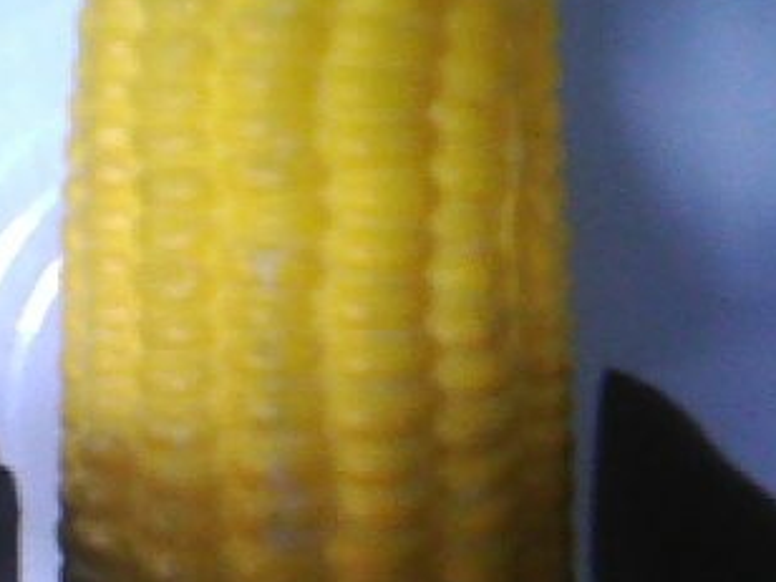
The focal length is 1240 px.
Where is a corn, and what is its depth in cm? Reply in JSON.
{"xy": [316, 434], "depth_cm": 9.4}
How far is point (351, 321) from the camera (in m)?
0.094
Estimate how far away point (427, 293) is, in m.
0.095
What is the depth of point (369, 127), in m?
0.095
